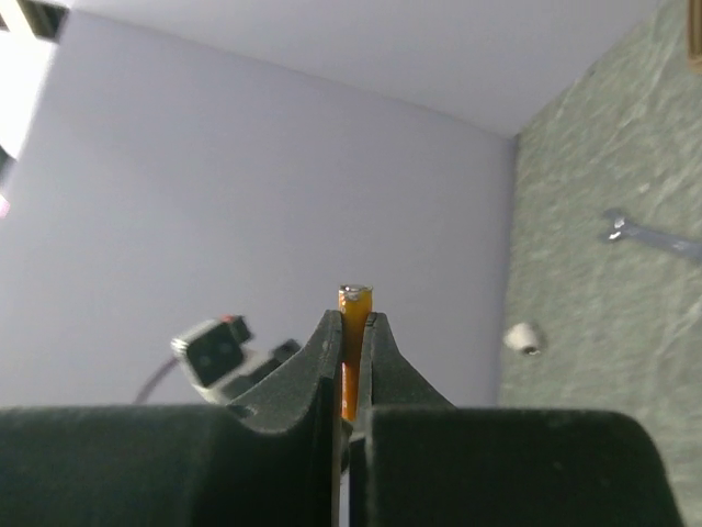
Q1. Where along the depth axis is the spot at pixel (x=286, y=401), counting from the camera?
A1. Somewhere near 8.1 cm.

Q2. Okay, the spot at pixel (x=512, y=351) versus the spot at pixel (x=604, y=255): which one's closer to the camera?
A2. The spot at pixel (x=604, y=255) is closer to the camera.

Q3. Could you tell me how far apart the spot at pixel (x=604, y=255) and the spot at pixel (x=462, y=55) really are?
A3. Estimated: 42.5 cm.

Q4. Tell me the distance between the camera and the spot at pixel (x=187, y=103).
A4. It's 87.8 cm away.

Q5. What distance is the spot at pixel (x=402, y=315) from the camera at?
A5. The camera is 86.7 cm from the spot at pixel (x=402, y=315).

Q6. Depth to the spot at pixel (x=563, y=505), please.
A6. About 2.8 cm.

